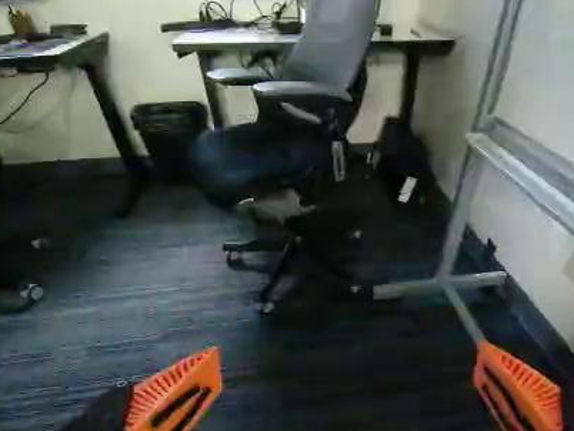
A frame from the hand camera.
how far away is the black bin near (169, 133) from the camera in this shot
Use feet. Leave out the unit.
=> 6.8
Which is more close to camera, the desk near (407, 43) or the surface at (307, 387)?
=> surface at (307, 387)
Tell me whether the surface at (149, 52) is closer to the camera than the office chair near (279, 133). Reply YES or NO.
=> NO
